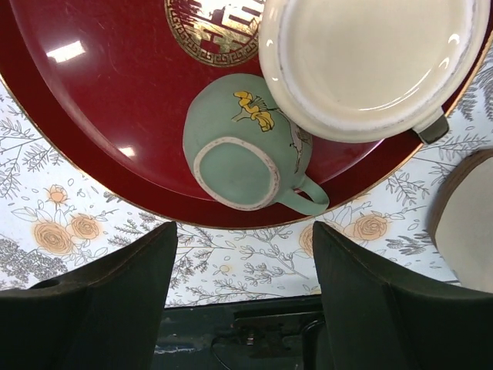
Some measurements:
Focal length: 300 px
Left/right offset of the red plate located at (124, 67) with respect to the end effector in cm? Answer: 8.4cm left
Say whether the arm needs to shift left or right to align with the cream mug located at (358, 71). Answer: right
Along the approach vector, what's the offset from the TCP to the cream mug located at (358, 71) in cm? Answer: 2.7cm
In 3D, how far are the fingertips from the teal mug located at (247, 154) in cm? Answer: 4.0cm
